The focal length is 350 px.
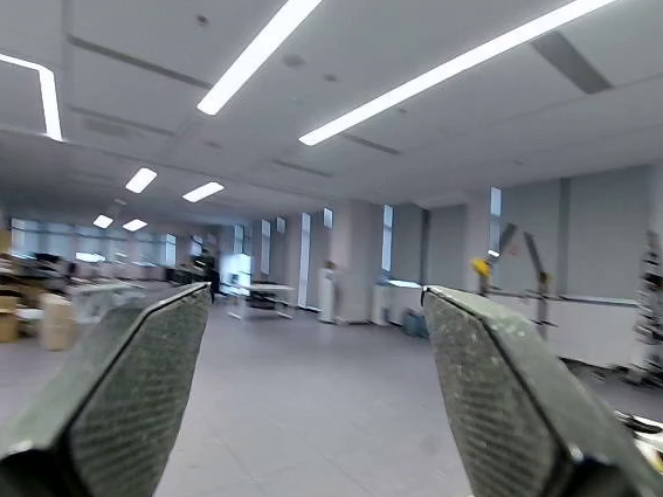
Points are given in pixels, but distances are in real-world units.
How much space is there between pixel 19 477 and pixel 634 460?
0.078 m

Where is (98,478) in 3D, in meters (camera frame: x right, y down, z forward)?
(-0.033, 0.033, 0.047)

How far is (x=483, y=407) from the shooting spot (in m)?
0.063

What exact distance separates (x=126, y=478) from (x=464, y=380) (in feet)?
0.206

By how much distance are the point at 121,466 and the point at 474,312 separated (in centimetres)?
6.8

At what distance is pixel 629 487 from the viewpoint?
4.3 cm

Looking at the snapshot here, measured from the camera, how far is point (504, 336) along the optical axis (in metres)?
0.063

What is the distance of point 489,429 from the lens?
2.40 inches

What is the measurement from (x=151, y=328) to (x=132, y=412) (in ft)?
0.050

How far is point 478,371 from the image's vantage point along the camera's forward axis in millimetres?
66

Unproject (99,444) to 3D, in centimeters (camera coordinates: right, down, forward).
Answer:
(-3.3, 2.8, 4.8)

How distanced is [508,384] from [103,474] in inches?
2.52

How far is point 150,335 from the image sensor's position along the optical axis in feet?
0.216

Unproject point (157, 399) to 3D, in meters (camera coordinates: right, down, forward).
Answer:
(-0.034, 0.029, 0.066)

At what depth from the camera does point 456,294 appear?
81 millimetres

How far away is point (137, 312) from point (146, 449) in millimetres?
24

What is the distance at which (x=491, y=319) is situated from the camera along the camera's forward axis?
6.7 centimetres

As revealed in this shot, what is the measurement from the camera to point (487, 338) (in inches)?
2.55
